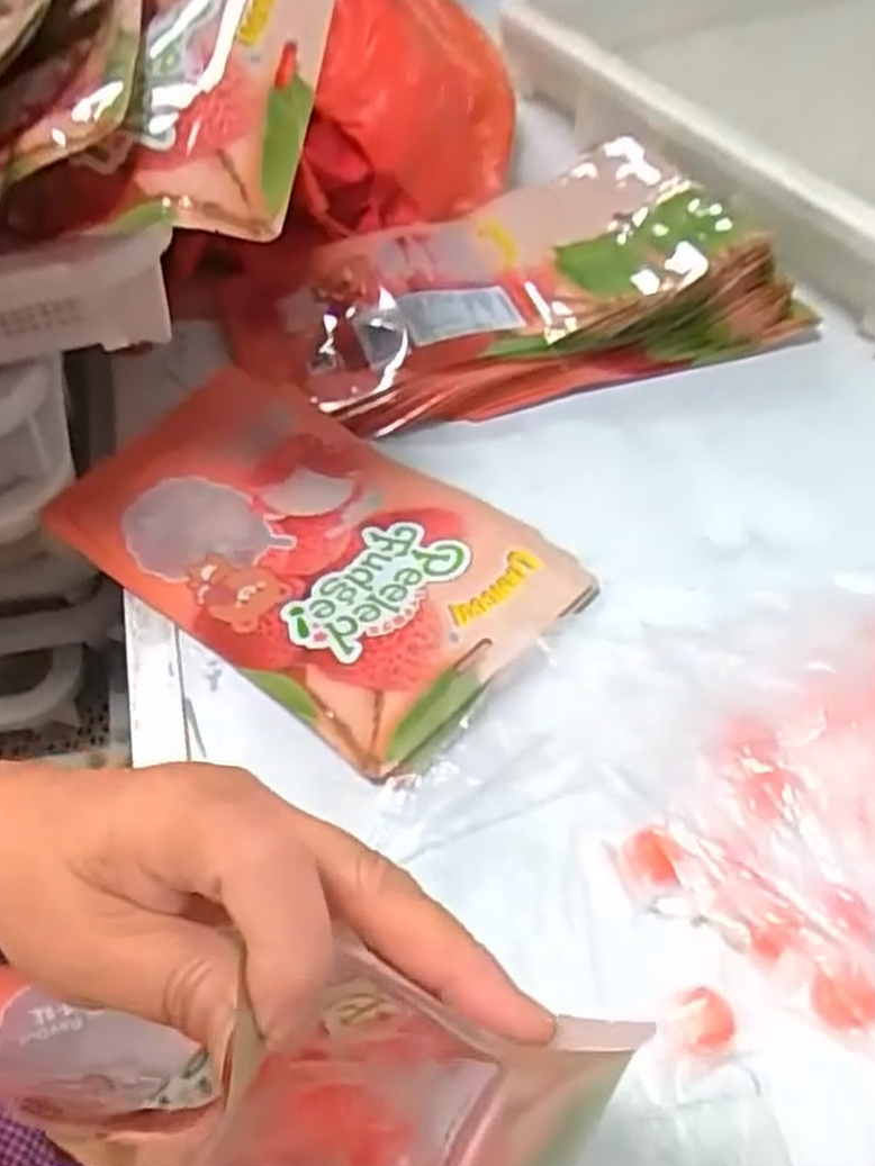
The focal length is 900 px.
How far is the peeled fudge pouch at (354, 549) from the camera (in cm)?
45.0
